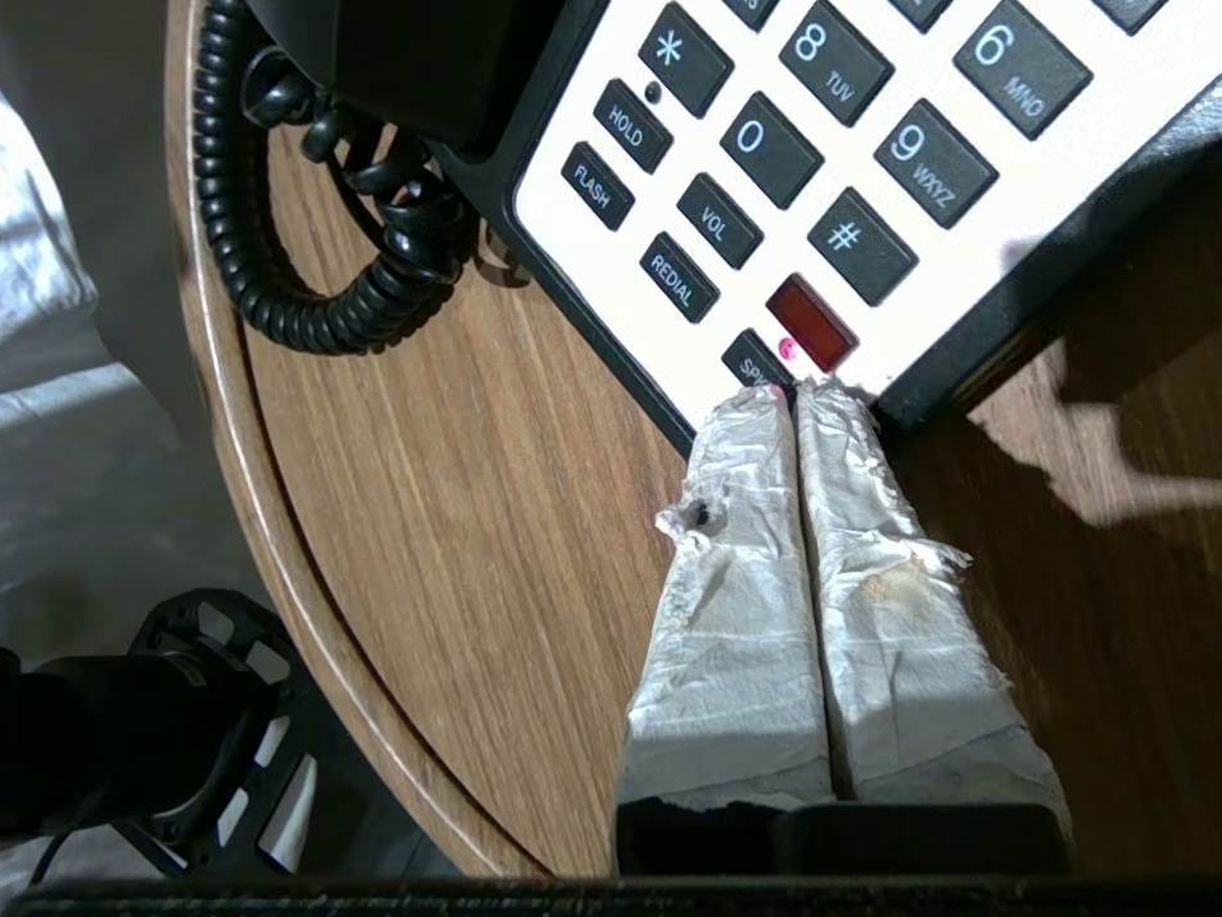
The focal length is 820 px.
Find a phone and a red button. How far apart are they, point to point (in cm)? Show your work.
Phone: pixel (802, 189), depth ≈ 12.2 cm
Red button: pixel (797, 307), depth ≈ 12.8 cm
Offset across the image ≈ 1.7 cm
Depth offset = 12.8 − 12.2 = 0.6 cm
Distance = √(offset across the image² + depth offset²) = √(1.7² + 0.6²) = 1.8 cm
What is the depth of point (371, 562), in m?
0.247
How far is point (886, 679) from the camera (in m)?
0.080
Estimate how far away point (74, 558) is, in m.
0.490
